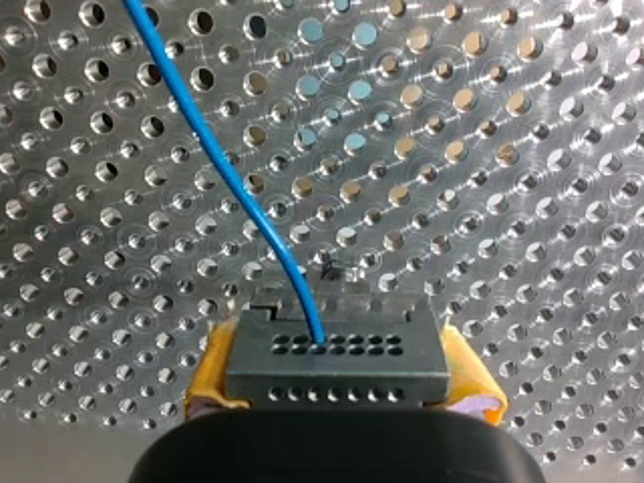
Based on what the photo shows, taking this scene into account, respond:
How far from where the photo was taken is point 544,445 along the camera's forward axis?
0.297m

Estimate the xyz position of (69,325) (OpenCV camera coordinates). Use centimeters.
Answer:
(-11.7, 3.9, 28.2)

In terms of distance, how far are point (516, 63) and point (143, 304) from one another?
0.186m

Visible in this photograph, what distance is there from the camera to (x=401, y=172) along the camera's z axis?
0.245 metres

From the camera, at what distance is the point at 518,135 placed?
9.30 inches

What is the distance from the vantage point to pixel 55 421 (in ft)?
1.004

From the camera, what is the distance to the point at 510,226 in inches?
9.90

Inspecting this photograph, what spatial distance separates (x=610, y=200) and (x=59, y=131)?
0.731ft

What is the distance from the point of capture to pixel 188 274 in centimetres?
26.8

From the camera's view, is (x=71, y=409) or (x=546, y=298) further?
(x=71, y=409)

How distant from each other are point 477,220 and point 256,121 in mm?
99

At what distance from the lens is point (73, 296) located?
0.913 ft

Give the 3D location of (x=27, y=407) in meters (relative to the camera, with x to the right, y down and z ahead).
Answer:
(-0.147, 0.083, 0.303)

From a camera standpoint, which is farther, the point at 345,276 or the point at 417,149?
the point at 345,276

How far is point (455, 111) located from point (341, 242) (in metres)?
0.071

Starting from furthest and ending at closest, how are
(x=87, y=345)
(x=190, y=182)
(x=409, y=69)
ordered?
(x=87, y=345) > (x=190, y=182) > (x=409, y=69)

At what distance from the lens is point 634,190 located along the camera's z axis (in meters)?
0.243
